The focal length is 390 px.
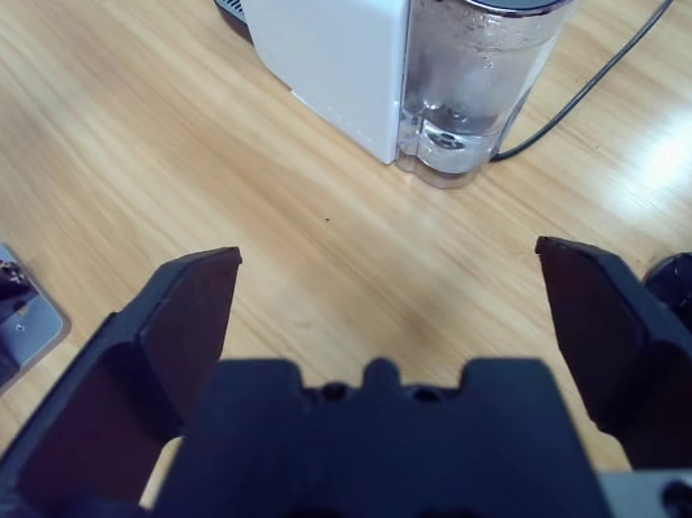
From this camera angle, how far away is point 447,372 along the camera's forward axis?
281 mm

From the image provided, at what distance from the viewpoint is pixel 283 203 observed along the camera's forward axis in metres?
0.340

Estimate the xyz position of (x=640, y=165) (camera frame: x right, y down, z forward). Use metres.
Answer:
(0.270, -0.086, 0.334)

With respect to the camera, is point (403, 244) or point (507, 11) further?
point (403, 244)

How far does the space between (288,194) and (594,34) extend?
1.205 feet

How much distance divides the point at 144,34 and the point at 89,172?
0.168 metres

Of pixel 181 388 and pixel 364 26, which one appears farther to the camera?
pixel 364 26

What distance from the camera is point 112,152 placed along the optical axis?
0.369m

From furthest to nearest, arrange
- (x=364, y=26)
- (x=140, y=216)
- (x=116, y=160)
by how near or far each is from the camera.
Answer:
(x=116, y=160) > (x=140, y=216) > (x=364, y=26)

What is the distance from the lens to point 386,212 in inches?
13.08

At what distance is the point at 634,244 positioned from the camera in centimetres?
30.8

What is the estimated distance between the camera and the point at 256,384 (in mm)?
56

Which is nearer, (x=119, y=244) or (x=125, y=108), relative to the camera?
(x=119, y=244)

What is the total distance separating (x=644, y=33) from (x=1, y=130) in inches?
25.72

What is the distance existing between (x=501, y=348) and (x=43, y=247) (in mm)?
378

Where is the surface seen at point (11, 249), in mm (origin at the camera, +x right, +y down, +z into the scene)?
(-275, -8, 339)

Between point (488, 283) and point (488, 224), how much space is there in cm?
5.3

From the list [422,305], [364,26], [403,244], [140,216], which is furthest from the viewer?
[140,216]

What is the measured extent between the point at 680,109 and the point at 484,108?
267 millimetres

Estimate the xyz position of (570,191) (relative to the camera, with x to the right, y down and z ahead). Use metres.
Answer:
(0.199, -0.060, 0.329)

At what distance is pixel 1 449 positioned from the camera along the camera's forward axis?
11.08 inches

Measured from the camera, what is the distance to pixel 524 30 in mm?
189

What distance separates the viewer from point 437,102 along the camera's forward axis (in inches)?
10.10
